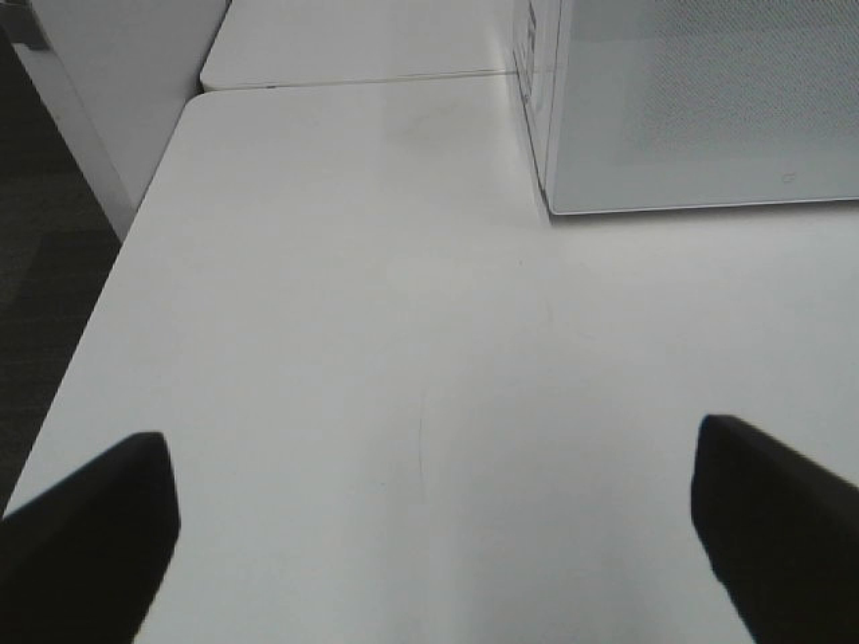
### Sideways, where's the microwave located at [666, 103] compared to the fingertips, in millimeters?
Just about 175 millimeters right.

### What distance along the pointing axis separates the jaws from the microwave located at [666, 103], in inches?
Estimated 15.1 inches.

